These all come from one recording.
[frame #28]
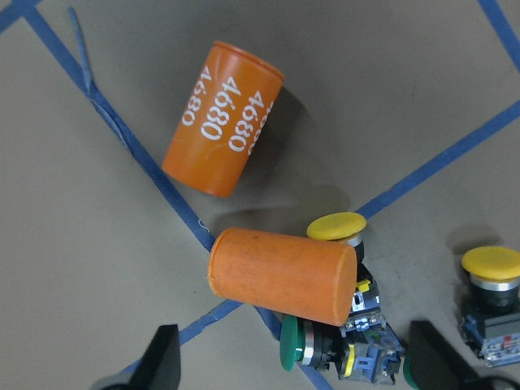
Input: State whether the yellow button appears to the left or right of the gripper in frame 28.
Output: right
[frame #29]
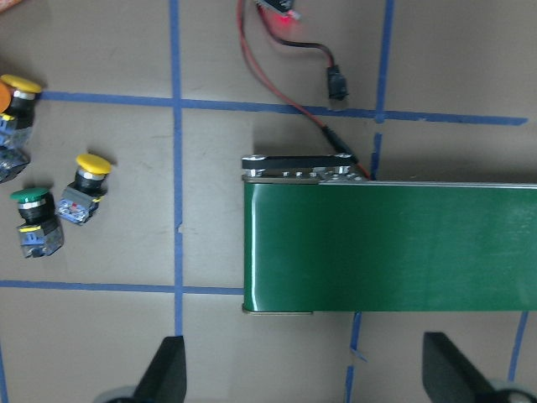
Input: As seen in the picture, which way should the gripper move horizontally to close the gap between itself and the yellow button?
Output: left
